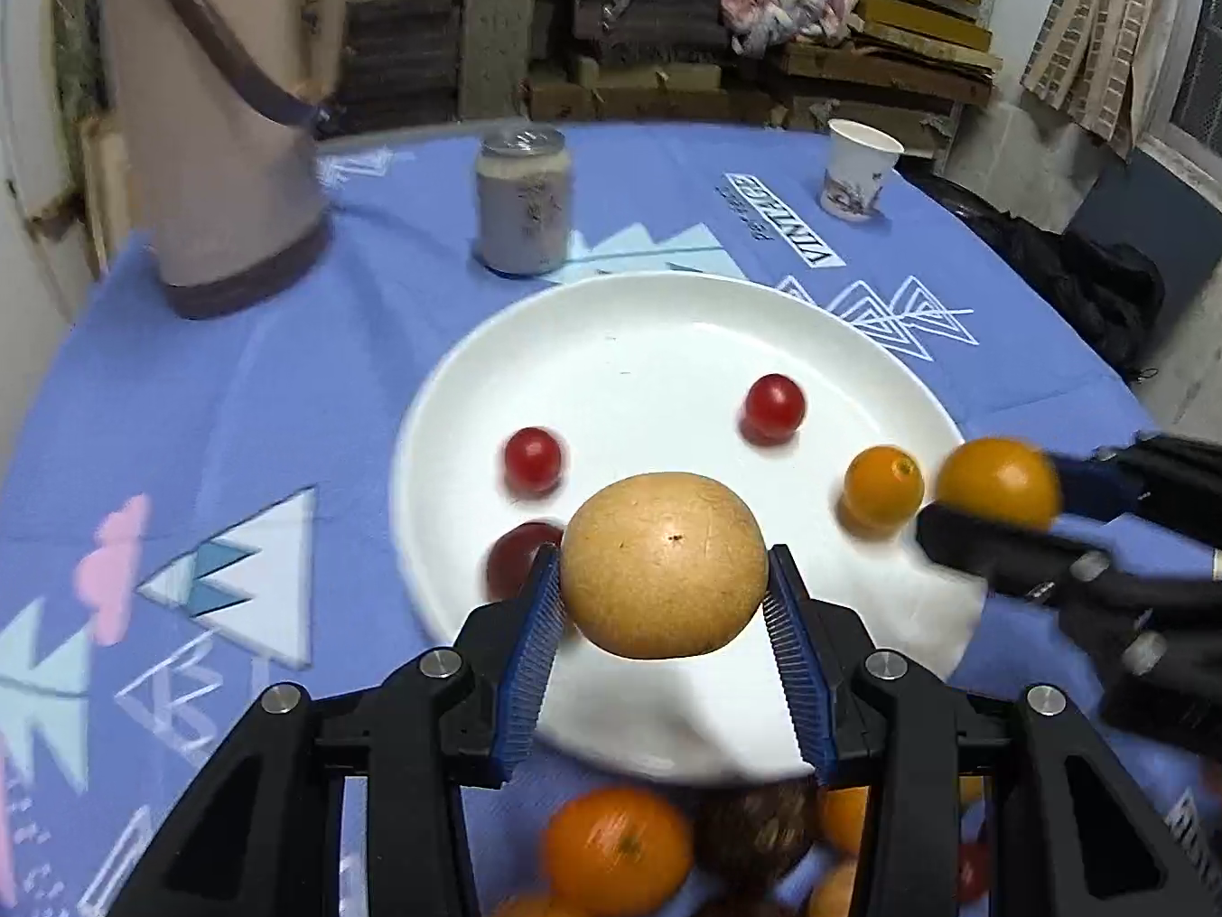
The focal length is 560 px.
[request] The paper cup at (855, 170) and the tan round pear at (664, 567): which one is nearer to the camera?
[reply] tan round pear
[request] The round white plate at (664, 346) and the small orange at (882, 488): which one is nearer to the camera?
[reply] small orange
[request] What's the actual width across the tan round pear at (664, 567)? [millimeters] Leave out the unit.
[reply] 42
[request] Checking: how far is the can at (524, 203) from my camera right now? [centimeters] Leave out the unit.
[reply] 31.6
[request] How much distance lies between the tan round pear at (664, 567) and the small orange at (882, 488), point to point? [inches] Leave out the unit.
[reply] 5.9
